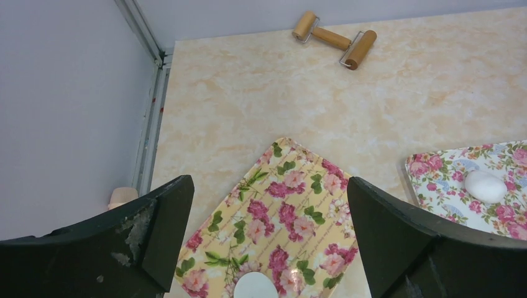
- How far is the dough located at <485, 186> from where the fingertips are?
1: 26.9 cm
2: 67.5 cm
3: 42.6 cm
- 3: 42.6 cm
